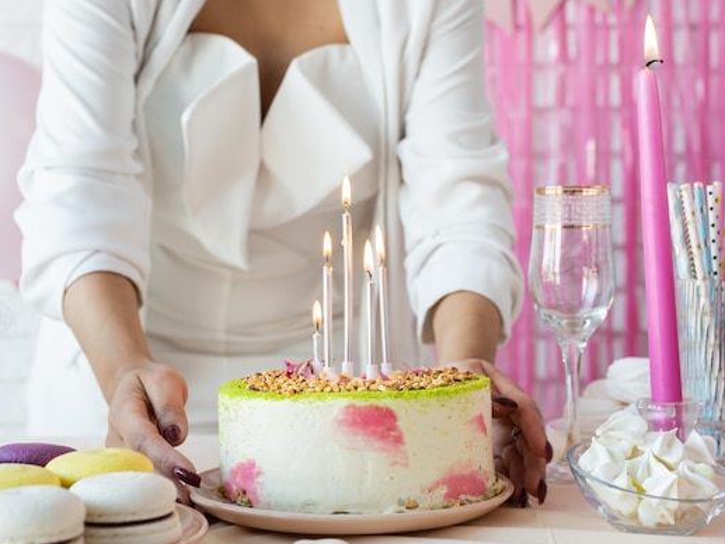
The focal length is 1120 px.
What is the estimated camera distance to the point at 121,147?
133 cm

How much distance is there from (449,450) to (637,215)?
2512 millimetres

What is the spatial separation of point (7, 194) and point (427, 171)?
98cm

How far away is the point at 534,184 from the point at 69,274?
83.7 inches

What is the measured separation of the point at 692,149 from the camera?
3137 millimetres

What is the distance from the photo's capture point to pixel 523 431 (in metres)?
0.87

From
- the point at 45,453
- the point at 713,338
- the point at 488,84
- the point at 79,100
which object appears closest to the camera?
the point at 45,453

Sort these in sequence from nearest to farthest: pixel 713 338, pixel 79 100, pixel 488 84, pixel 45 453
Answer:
1. pixel 45 453
2. pixel 713 338
3. pixel 79 100
4. pixel 488 84

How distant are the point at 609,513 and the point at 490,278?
0.55m

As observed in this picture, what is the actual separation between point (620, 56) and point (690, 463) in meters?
2.56

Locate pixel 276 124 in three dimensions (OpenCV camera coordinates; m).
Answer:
(-0.11, -0.19, 1.45)

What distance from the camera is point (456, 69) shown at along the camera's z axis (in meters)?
1.47

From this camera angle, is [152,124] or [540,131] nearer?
[152,124]

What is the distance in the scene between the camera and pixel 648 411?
80 centimetres

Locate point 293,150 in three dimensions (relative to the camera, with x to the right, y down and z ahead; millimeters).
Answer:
(-89, -158, 1458)

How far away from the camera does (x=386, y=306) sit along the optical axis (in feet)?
2.75

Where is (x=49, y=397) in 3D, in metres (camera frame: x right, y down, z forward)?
(-0.42, 0.17, 1.49)

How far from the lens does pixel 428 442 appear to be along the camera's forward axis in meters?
0.76

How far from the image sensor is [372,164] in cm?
149

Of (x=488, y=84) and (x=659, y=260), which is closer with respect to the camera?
(x=659, y=260)

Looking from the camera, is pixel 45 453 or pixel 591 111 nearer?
pixel 45 453

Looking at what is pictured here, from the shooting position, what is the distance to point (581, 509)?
2.70ft

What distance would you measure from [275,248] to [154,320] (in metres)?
0.19
